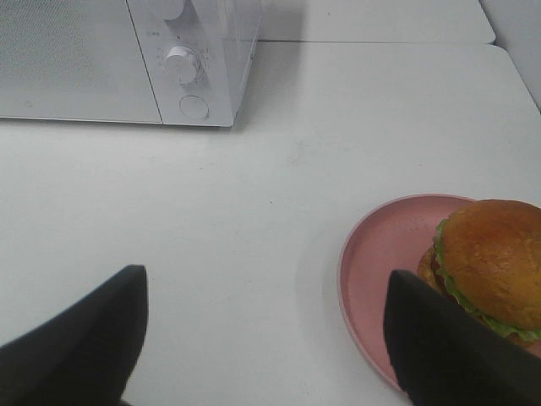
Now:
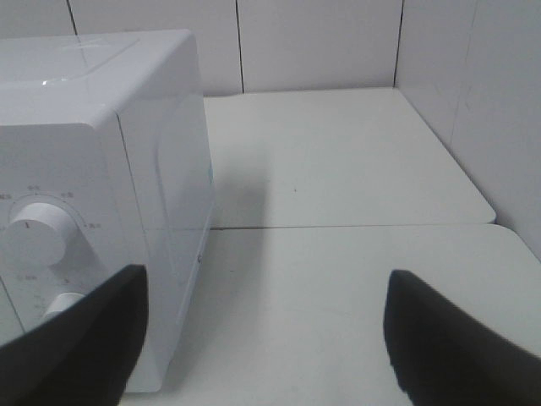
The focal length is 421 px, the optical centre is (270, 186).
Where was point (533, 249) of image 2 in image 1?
[515, 61]
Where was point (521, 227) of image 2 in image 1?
[510, 44]
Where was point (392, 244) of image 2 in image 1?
[403, 56]
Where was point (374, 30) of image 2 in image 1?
out of view
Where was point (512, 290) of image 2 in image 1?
[488, 87]
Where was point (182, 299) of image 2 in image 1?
[242, 77]
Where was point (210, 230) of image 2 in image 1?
[258, 40]
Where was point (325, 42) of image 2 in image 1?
out of view
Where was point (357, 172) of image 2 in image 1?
[385, 1]
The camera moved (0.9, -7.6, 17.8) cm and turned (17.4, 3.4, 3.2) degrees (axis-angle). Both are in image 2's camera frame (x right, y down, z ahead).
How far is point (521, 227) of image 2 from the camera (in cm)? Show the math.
Same point in image 1: (510, 44)
Lens distortion: small
Without the rotation = (510, 44) rotated by (-17.4, -3.4, -3.2) degrees = (462, 168)
Disparity in x = 462 − 521 = -59 px
Pixels from centre = 462 − 270 = 192 px
Depth = (focal length × move right − pixels from centre × move ahead) / disparity = (421 × 0.9 − 192 × 17.8) / (-59) = (378.9 − 3417.6) / (-59) = -3038.7 / (-59) = 51.5 cm
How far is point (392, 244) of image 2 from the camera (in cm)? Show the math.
Same point in image 1: (403, 56)
Lens distortion: small
Without the rotation = (403, 56) rotated by (-17.4, -3.4, -3.2) degrees = (367, 183)
Disparity in y = 183 − 244 = -61 px
Pixels from centre = 183 − 186 = -3 px
Depth = (focal length × move down − pixels from centre × move ahead) / disparity = (421 × (-7.6) − (-3) × 17.8) / (-61) = (-3199.6 − (-53.4)) / (-61) = -3146.2 / (-61) = 51.6 cm
